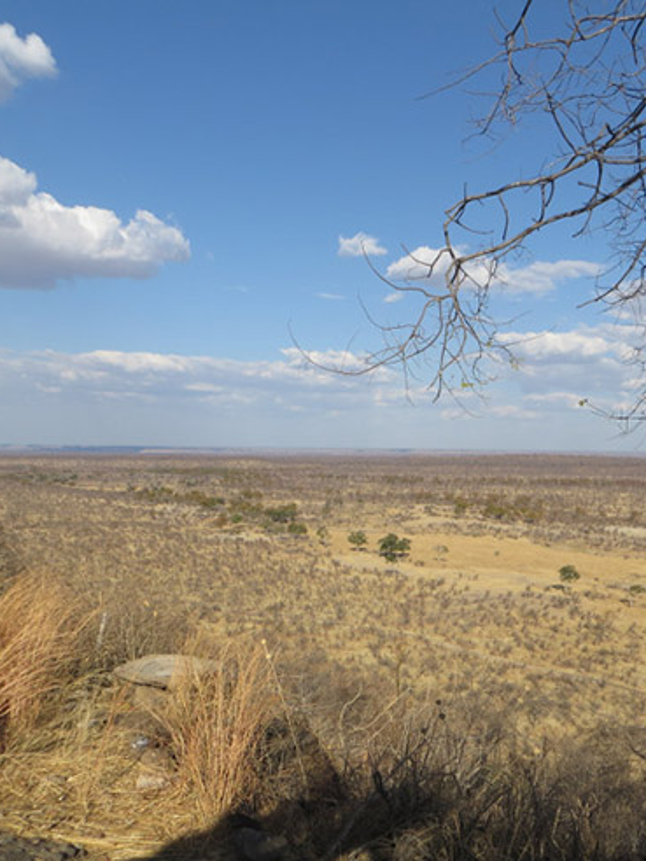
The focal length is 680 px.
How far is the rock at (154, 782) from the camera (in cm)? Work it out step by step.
Edge pixels: (134, 782), (170, 782)
Real size ~ 20.8 cm
Size in the image = 170 - 134 = 36 px
Distance from the camera = focal length * real size / size in the image = 680 * 20.8 / 36 = 392.9 cm
